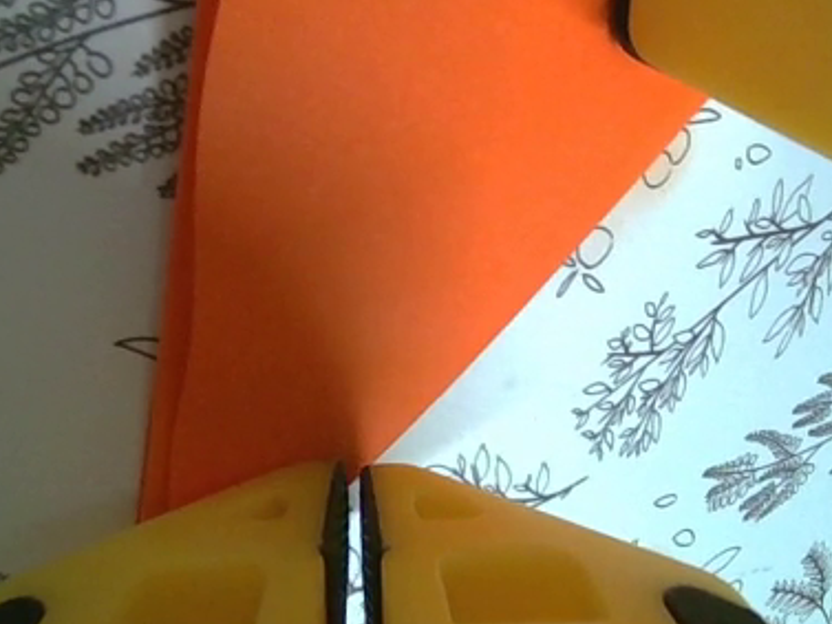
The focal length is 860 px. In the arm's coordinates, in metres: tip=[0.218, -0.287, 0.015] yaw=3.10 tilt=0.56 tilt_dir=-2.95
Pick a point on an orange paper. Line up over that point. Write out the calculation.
Orange paper: at (420, 109)
Going straight down, the gripper lands at: (340, 488)
Gap right in the picture ≈ 0.008 m
Gap up in the picture ≈ 0.043 m
Picture right, in the arm's axes = (cos(yaw), sin(yaw)) = (cos(3.10), sin(3.10)) = (-0.999, 0.042)
Picture up, in the arm's axes = (-sin(yaw), cos(yaw)) = (-0.042, -0.999)
Move = gap right × picture right + gap up × picture up = 0.008 × (-0.999, 0.042) + 0.043 × (-0.042, -0.999) = (-0.010, -0.043) m
Target = tip + move = (0.218, -0.287) + (-0.010, -0.043) = (0.208, -0.330) m
Length of the move = √((-0.010)² + (-0.043)²) = 0.044 m
Already lined up (within 0.02 m)? 0.044 ≥ 0.02, so no
